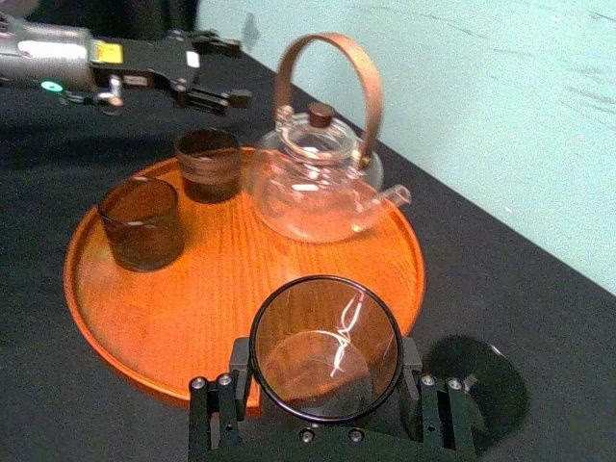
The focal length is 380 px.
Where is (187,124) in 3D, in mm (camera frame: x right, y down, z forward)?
(-184, -168, 564)

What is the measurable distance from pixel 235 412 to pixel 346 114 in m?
0.58

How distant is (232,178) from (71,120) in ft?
1.00

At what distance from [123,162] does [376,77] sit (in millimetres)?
338

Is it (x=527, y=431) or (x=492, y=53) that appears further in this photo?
(x=492, y=53)

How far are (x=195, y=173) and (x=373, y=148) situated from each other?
0.611 ft

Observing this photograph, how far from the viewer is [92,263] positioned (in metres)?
0.34

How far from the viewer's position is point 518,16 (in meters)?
0.38

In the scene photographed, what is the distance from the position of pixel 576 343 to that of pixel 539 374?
0.06 m

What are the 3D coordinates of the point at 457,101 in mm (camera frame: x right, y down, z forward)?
(183, -168, 467)

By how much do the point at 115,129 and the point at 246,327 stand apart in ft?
1.27

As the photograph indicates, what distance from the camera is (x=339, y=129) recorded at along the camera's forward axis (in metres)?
0.37

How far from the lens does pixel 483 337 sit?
12.99 inches

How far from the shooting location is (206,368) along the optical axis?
280mm

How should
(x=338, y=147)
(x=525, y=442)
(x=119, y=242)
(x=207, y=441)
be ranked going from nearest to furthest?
(x=207, y=441) < (x=525, y=442) < (x=119, y=242) < (x=338, y=147)

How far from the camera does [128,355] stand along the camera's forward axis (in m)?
0.28

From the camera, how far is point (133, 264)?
33.2 cm

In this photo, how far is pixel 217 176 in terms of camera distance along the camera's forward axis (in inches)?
15.60

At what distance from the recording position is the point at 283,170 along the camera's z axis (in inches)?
14.34

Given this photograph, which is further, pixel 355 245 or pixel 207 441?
pixel 355 245

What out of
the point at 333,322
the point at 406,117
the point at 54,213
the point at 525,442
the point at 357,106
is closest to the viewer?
the point at 333,322

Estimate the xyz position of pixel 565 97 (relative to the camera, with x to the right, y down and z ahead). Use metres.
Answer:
(0.252, -0.138, 0.371)

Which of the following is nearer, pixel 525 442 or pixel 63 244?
pixel 525 442
